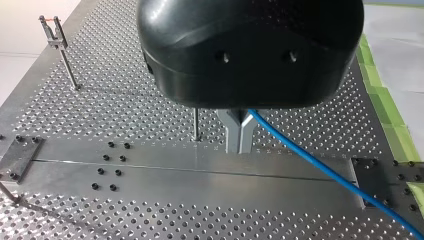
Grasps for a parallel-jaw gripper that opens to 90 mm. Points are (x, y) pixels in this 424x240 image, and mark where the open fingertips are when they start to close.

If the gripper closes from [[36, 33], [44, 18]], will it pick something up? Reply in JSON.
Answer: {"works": false, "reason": "slips"}

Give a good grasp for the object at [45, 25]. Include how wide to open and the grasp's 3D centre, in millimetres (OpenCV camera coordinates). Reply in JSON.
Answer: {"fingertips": [[33, 33], [73, 32]], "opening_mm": 73, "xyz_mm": [-305, -183, 576]}

